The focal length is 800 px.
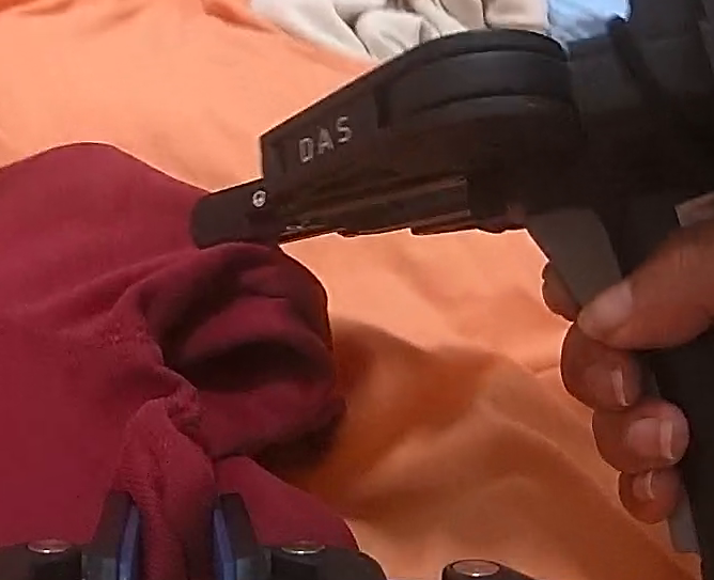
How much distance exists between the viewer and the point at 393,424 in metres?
0.284

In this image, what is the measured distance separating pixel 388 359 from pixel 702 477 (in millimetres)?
151

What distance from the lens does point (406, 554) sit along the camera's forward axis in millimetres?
233

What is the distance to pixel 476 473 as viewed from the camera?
10.46 inches

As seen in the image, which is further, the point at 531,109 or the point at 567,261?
the point at 567,261

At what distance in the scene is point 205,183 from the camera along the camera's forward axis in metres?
0.392

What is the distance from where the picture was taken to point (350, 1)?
626 mm

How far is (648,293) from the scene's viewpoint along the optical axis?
0.507 feet

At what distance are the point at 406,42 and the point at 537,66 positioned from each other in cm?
48.7

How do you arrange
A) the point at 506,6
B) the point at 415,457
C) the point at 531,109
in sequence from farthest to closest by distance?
the point at 506,6 > the point at 415,457 > the point at 531,109

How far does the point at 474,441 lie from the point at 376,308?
0.333ft

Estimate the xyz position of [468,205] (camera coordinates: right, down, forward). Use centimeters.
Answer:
(2.6, -1.9, 18.1)

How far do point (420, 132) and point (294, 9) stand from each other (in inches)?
19.06

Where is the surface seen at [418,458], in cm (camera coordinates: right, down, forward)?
(2.2, 5.8, 27.5)

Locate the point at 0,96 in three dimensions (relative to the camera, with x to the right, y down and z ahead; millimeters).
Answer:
(-208, -119, 435)

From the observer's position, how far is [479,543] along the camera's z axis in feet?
0.774

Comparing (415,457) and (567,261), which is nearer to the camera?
(567,261)

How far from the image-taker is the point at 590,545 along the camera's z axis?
0.233m

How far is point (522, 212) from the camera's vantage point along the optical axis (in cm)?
17.4

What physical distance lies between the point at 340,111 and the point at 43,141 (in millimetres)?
289

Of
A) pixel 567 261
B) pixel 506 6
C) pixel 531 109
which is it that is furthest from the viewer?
pixel 506 6

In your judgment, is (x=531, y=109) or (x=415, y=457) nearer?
(x=531, y=109)

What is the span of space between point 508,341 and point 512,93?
0.219m
